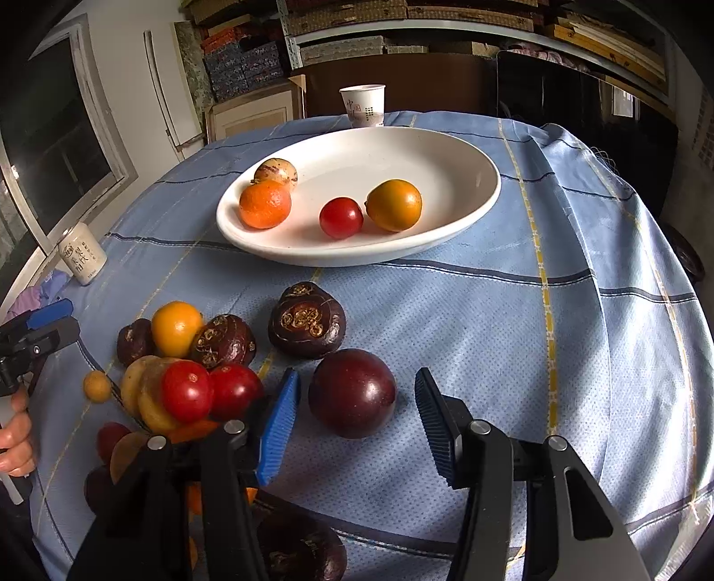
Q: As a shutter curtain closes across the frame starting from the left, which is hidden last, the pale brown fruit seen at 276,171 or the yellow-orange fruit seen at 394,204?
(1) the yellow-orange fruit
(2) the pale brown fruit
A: 1
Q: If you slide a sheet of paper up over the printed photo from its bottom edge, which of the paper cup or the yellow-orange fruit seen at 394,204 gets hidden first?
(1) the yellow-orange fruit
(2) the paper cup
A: 1
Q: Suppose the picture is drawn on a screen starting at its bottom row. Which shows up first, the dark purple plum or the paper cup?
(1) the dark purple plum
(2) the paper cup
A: 1
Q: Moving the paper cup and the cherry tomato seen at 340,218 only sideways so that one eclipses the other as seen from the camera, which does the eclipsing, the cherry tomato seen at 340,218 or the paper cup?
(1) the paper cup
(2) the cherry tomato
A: 2
